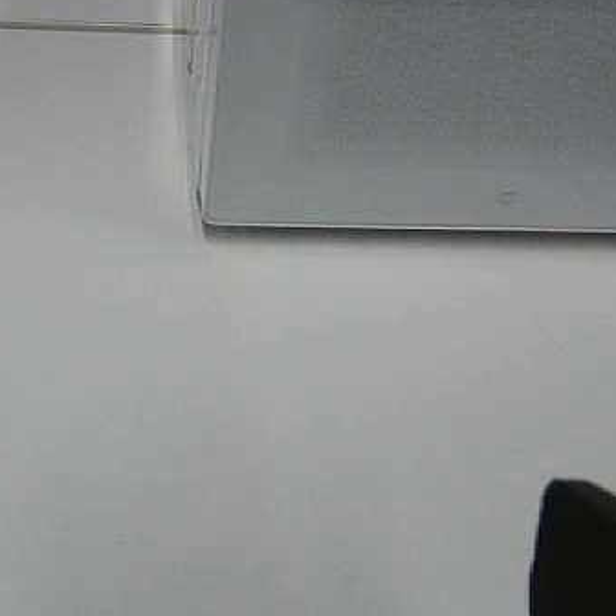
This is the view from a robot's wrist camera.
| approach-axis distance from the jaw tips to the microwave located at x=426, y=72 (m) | 0.346 |
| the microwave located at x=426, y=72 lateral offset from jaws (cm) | right by 12.2 |
